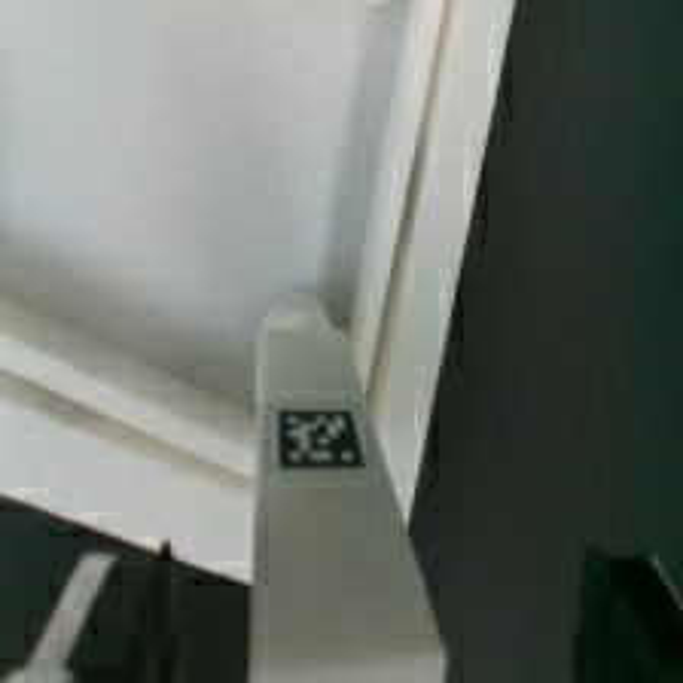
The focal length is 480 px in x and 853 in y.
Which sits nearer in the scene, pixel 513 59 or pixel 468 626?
pixel 513 59

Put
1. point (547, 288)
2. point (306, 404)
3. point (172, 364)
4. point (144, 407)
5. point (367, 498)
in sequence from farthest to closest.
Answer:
point (547, 288)
point (172, 364)
point (144, 407)
point (306, 404)
point (367, 498)

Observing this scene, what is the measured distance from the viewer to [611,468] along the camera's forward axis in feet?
0.813

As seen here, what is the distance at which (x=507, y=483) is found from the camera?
239mm

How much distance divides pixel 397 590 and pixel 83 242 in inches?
6.35

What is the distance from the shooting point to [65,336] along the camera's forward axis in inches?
7.44

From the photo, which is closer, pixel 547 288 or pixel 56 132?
pixel 56 132

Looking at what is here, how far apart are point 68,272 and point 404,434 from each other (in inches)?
5.49

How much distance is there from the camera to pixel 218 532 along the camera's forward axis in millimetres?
192

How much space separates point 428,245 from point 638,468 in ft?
0.485

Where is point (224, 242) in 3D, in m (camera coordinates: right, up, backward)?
(-0.051, 0.022, -0.201)

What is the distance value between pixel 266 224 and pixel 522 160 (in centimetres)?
11.6

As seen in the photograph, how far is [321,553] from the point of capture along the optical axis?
0.308 ft

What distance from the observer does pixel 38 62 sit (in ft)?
0.596

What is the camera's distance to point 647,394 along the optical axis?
0.246 m

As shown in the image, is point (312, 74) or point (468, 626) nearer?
point (312, 74)

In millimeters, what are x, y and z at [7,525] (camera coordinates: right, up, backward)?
(-143, -45, -204)

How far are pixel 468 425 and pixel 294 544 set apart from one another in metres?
0.152

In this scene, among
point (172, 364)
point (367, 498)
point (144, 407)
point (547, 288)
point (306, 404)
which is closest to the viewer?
point (367, 498)

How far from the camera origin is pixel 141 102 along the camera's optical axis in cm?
18.9

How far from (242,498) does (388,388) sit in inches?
2.49

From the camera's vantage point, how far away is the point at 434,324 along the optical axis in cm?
19.2

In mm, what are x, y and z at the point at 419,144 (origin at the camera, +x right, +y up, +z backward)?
(27, 40, -181)
